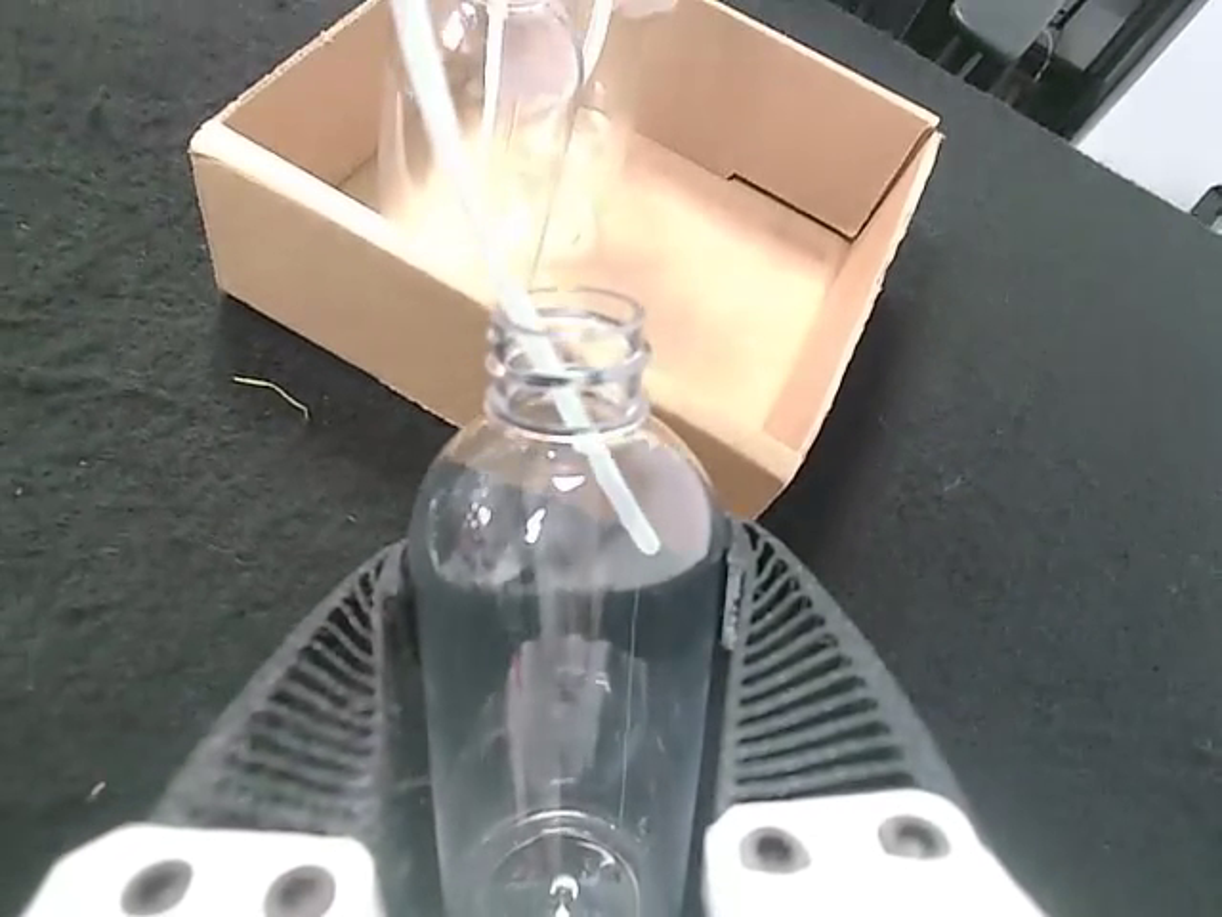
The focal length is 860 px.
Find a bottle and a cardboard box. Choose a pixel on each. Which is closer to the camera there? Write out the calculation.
Bottle: at (569, 640), depth ≈ 10.4 cm
Cardboard box: at (778, 170), depth ≈ 29.8 cm
Comparison: 10.4 < 29.8
Closer to the camera: bottle
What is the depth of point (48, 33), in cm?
27.2
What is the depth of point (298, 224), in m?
0.199
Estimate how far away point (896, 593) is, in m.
0.234
